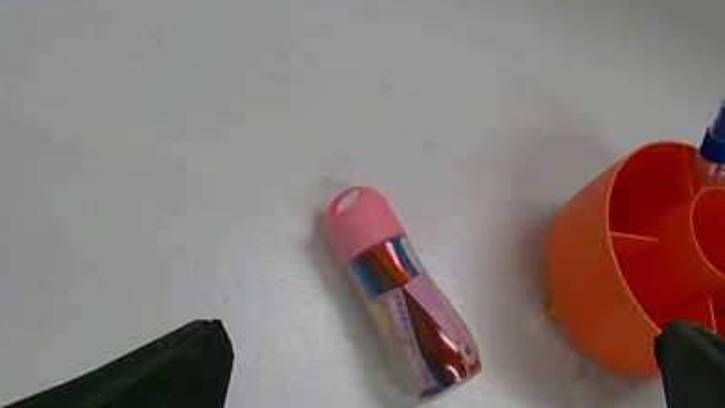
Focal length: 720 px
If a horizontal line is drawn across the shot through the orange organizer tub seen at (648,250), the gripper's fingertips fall below it.
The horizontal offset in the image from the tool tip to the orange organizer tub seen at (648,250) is 11.6 cm right.
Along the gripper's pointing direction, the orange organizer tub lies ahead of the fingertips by 20.2 cm.
